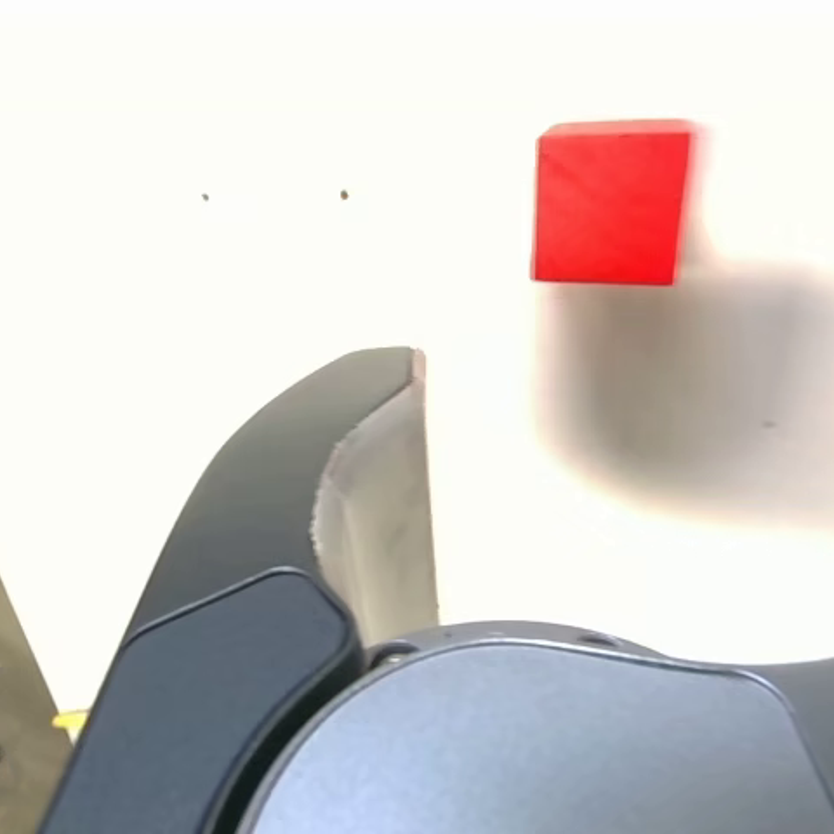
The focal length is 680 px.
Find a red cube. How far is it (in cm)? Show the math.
Position in the image: (614, 202)
Opposite edges: (536, 199), (687, 204)
Size in the image = sqrt((687 - 536)**2 + (204 - 199)**2) = 151 px
Physical size ~ 4.0 cm
Distance = focal length * physical size / size in the image = 680 * 4.0 / 151 = 18.0 cm
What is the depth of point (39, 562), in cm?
41.0
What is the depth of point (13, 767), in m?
2.270
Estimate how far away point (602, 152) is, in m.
0.180
